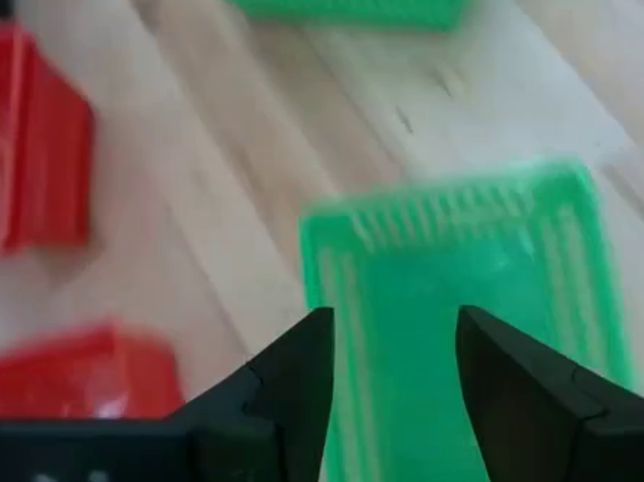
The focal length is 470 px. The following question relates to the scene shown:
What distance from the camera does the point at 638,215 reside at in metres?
0.20

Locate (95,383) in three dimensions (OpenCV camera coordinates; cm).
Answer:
(-12.0, 7.6, 25.3)

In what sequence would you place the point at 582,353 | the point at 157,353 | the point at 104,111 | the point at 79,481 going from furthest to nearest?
the point at 104,111 → the point at 157,353 → the point at 582,353 → the point at 79,481

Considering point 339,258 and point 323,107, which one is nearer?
point 339,258

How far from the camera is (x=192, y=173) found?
265 millimetres

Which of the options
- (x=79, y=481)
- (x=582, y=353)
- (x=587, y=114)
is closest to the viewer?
(x=79, y=481)

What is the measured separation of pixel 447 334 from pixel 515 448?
0.14 meters

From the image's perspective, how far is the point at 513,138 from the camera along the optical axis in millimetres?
222

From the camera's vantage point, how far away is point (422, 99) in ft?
0.78

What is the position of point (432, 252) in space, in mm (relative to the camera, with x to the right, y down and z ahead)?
(52, 5, 216)

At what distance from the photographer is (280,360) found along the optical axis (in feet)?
0.25

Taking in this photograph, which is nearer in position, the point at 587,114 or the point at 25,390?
the point at 587,114

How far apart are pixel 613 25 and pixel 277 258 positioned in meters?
0.20

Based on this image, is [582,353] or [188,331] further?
[188,331]

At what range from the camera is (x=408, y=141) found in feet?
0.77

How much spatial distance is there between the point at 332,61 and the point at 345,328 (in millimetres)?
143

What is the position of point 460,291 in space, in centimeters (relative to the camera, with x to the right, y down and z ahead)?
(6.4, 2.3, 21.3)

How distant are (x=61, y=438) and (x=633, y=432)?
5.3cm

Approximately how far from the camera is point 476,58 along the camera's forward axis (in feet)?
0.76

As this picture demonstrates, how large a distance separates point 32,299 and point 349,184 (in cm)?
19.7

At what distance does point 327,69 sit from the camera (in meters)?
0.25

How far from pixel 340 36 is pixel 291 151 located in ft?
0.23

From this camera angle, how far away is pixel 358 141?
0.794ft
